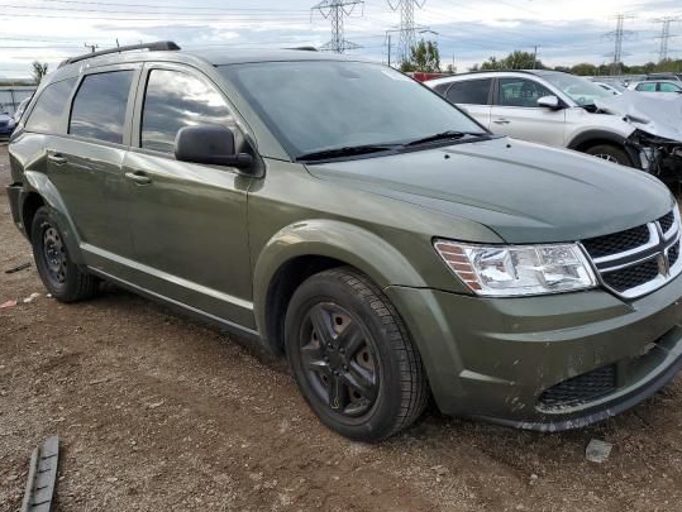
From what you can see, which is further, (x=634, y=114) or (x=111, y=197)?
(x=634, y=114)

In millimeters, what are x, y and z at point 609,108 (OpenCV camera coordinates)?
(3386, -1868, 8616)

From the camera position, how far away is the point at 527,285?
2.50 metres

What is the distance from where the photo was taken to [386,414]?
2.86 m

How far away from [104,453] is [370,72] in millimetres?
2556

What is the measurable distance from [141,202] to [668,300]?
282 cm

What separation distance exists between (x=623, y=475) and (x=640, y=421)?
478 mm

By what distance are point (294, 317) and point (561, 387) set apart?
1.22m

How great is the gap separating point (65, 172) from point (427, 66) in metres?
55.8

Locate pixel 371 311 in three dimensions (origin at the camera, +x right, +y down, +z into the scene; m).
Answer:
(0.12, 0.22, 2.76)

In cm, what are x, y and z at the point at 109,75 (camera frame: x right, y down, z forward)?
(-150, -117, 452)

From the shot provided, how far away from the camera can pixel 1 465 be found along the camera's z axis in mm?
3140

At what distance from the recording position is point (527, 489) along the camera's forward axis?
2736 millimetres

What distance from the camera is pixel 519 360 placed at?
2469mm

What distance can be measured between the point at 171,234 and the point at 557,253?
2167mm

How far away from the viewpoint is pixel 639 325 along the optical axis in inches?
103

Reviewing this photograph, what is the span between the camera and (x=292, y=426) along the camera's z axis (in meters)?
3.33

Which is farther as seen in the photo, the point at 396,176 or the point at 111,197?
the point at 111,197

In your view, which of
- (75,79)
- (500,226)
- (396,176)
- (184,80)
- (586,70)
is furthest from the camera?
(586,70)

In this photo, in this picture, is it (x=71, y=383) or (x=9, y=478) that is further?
(x=71, y=383)

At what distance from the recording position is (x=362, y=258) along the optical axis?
9.10 ft

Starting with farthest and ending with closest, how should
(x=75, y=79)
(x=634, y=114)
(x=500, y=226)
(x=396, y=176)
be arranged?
(x=634, y=114), (x=75, y=79), (x=396, y=176), (x=500, y=226)

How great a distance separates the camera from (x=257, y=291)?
331 centimetres
